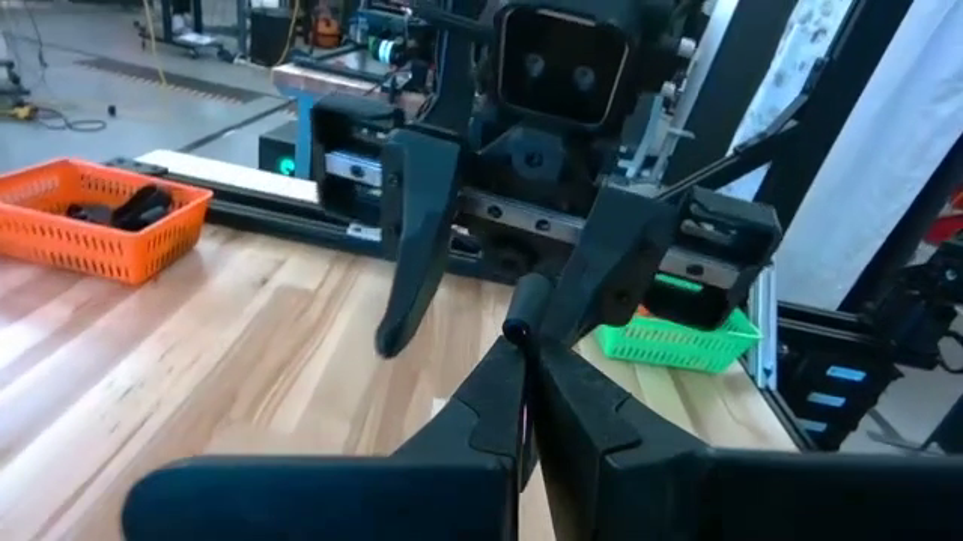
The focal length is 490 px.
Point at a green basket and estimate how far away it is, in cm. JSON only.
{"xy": [653, 340], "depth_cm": 45.9}
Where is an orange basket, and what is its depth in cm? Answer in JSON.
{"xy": [45, 238], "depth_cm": 39.4}
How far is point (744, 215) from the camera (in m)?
0.165
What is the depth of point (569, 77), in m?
0.173
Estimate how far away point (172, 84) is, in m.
4.093
